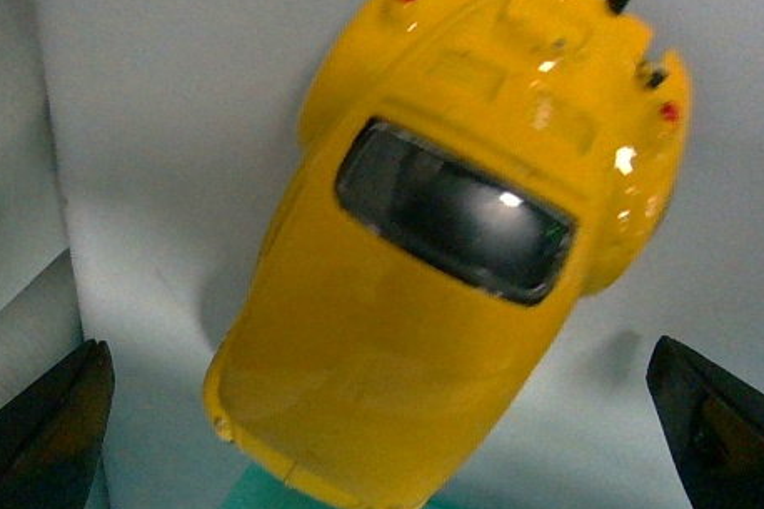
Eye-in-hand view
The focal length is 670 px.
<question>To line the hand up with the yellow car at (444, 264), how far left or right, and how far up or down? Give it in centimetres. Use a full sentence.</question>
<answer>The horizontal and vertical correction to target the yellow car at (444, 264) is 0.6 cm right and 2.7 cm up.</answer>
